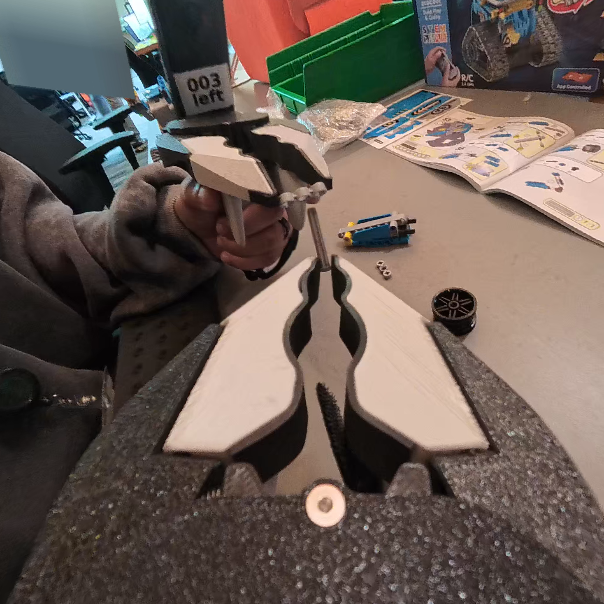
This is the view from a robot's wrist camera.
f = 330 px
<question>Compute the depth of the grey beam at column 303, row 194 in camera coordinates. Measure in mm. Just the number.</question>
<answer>146</answer>
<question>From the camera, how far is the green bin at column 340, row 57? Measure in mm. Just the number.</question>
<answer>520</answer>
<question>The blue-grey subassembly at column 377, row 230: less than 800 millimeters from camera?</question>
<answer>yep</answer>
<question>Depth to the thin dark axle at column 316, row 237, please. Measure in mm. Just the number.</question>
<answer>156</answer>
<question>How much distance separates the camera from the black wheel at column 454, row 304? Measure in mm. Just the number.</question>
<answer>231</answer>
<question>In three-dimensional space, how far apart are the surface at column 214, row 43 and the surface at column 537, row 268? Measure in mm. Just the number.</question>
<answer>286</answer>
